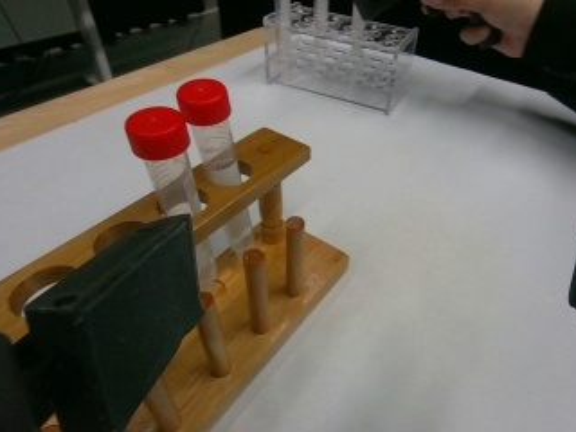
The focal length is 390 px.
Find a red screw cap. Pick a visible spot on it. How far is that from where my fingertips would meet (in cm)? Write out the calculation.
Where the fingertips would meet: at (380, 242), depth ≈ 11.4 cm
Red screw cap: at (155, 125), depth ≈ 14.0 cm
Forward = object depth - fingertip depth = 14.0 - 11.4 = 2.6 cm
Right of the fingertips ≈ -7.8 cm
Down from the fingertips ≈ -4.0 cm
Distance = sqrt(forward^2 + right^2 + down^2) = sqrt(2.6^2 + (-7.8)^2 + (-4.0)^2) = 9.1 cm
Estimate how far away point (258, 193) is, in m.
0.195
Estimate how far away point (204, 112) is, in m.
0.159
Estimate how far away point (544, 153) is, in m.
0.400
